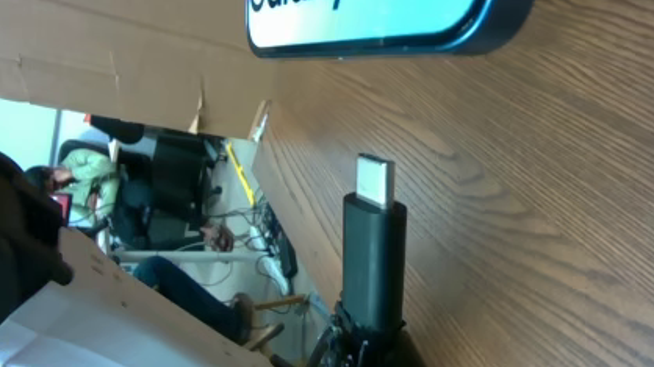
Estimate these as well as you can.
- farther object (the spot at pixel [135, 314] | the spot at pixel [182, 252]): spot at pixel [182, 252]
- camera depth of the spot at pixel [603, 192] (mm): 322
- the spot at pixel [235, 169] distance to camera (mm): 3447
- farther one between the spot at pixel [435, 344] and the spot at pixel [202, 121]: spot at pixel [202, 121]
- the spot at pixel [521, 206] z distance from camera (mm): 382
